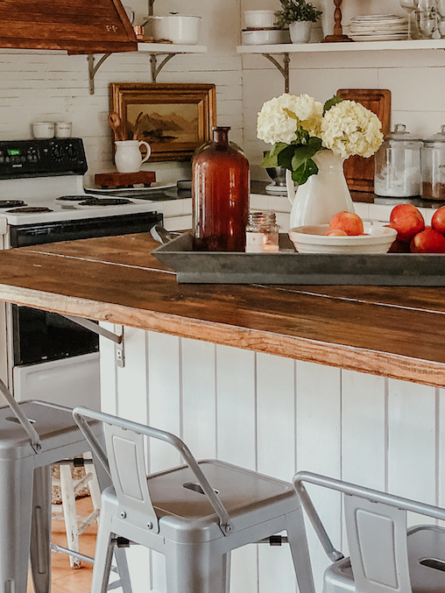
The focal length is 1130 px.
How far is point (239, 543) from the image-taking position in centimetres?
210

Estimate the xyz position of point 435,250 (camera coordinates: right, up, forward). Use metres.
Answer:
(0.44, 0.10, 2.32)

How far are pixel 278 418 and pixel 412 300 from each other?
1.77ft

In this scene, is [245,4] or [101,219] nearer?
[101,219]

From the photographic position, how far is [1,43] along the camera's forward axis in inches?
173

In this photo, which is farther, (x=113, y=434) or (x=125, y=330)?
(x=125, y=330)

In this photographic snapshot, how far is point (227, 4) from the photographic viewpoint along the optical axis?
588 centimetres

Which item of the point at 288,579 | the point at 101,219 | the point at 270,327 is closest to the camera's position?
the point at 270,327

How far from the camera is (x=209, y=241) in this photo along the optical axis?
2534 millimetres

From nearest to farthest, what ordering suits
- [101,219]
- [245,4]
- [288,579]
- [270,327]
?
[270,327]
[288,579]
[101,219]
[245,4]

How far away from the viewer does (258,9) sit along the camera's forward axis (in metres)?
5.76

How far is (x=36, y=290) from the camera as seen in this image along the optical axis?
2.35 metres

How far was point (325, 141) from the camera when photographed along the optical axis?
8.22 feet

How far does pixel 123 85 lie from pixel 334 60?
1.04 meters

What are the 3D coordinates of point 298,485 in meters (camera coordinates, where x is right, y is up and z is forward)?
(0.12, -0.30, 1.85)

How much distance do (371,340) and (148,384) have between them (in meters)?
1.14

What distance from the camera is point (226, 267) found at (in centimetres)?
238

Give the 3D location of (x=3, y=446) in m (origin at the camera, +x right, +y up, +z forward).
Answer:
(-0.48, -0.33, 2.55)

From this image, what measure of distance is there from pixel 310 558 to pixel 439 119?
10.2 feet

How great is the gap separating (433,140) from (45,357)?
6.21 feet

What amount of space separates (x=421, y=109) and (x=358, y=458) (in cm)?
310

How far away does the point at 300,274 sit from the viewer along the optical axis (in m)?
2.35

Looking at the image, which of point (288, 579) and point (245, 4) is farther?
point (245, 4)
